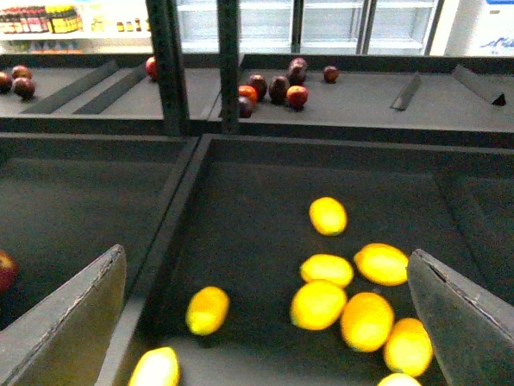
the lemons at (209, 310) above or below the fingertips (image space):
below
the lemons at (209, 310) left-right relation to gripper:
left
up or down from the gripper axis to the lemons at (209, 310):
down
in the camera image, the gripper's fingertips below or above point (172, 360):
above
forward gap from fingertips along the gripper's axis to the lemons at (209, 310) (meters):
0.273
